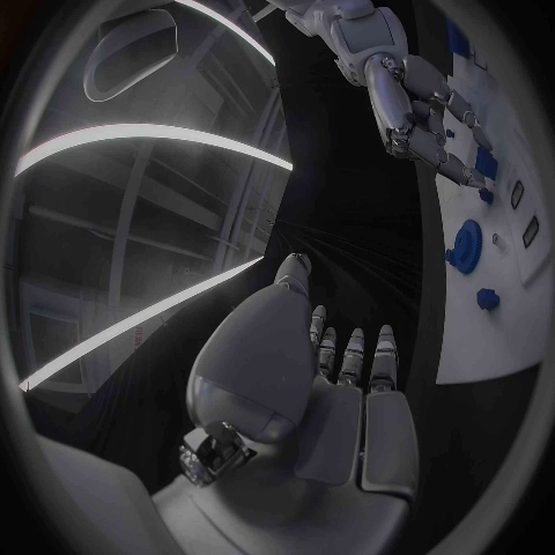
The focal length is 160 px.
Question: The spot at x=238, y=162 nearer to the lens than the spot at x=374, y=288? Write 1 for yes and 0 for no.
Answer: 0

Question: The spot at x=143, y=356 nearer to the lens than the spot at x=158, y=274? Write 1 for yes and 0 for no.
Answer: 1

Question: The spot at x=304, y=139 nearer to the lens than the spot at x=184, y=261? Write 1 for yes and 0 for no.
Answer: 1

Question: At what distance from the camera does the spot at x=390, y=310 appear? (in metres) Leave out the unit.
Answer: 0.63

